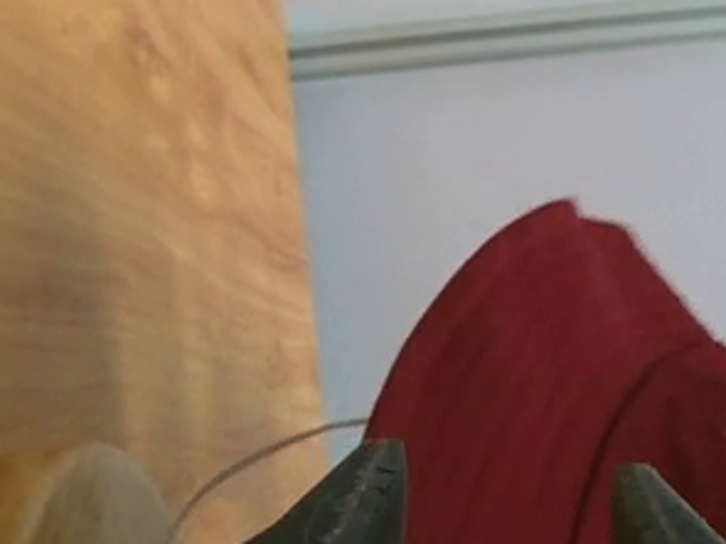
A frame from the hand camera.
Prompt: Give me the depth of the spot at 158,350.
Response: about 42.0 centimeters

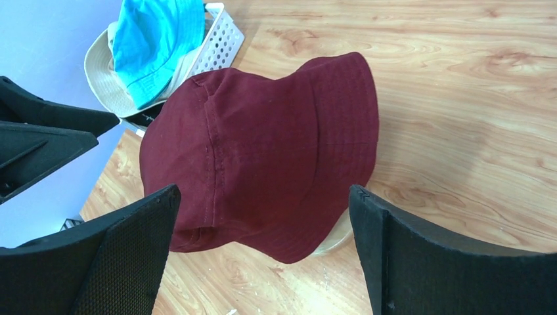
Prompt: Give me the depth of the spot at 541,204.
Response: about 26.0 centimeters

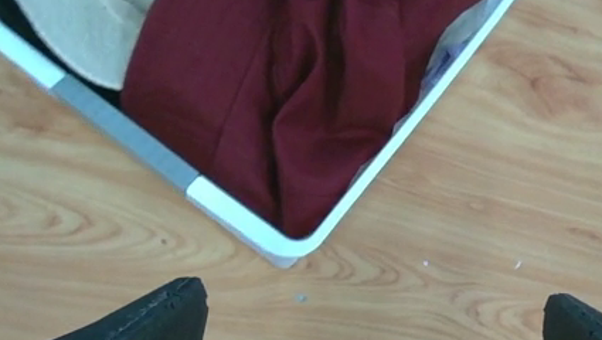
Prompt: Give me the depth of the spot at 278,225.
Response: about 30.9 centimeters

